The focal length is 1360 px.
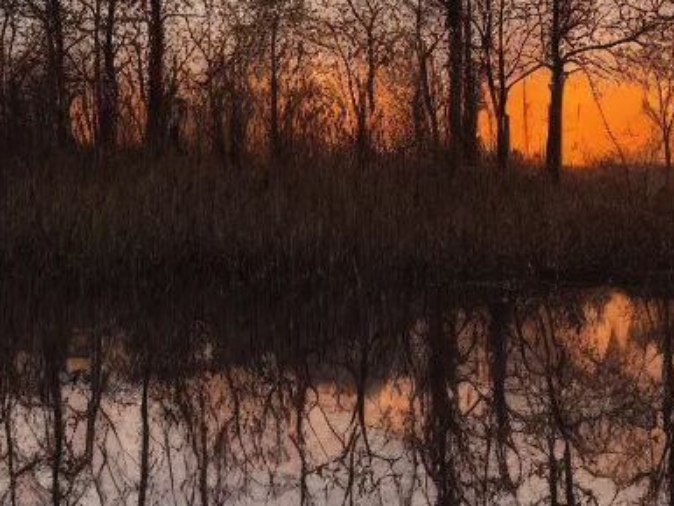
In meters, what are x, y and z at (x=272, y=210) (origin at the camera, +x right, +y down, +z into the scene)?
(-0.66, -0.44, 14.28)

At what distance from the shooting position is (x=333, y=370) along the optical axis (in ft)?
28.4

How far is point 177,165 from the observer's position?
52.0 ft

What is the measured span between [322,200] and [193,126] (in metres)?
3.71

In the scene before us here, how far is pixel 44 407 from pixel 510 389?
2.59 meters

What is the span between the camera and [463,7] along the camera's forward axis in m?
24.2

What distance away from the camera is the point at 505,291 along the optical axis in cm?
1263

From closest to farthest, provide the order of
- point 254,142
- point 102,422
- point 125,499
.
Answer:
point 125,499, point 102,422, point 254,142

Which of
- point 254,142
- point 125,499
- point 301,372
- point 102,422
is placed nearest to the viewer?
point 125,499

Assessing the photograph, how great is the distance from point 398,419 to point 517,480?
138 centimetres

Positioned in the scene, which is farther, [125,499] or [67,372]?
[67,372]

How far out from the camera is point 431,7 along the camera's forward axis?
24045mm

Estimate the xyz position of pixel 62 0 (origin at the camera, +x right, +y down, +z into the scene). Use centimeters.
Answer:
(-530, -490, 2693)

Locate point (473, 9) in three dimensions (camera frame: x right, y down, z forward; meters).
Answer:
(2.55, -4.56, 25.29)

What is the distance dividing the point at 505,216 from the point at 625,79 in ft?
40.1

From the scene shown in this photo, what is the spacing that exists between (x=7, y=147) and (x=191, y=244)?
6688 mm

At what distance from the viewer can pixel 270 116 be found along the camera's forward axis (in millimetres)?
17071

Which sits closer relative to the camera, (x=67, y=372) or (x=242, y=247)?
(x=67, y=372)

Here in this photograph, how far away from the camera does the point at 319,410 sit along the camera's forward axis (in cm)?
747

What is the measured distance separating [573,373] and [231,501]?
3187mm

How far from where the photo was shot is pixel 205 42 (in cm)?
2792

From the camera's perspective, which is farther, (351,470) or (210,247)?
(210,247)

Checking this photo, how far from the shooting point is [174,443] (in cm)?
669
